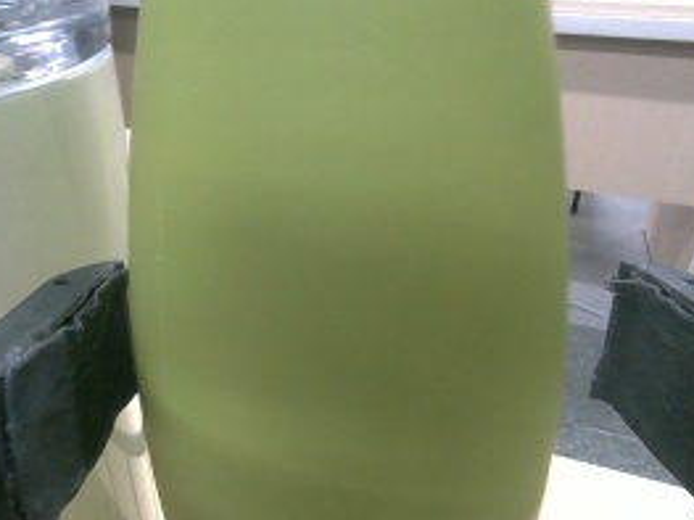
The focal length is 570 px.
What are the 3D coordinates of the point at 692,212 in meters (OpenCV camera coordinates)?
(0.835, -0.116, 1.432)

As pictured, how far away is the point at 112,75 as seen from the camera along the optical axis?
114 mm

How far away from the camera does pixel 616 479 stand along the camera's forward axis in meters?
0.31

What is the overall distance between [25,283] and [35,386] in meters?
0.03

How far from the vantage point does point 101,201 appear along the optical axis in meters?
0.11

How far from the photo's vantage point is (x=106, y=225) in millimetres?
112

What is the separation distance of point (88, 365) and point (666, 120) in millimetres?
1402

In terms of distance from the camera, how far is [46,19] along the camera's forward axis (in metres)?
0.09

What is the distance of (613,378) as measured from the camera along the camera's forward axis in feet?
0.32

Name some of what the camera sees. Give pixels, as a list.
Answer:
- green bottle [349,249]

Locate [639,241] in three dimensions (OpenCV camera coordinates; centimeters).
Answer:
(91.0, -5.8, 183.8)

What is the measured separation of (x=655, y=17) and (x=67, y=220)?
4.282ft

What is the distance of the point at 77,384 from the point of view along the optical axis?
0.246 ft

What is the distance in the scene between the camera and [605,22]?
115.8 centimetres
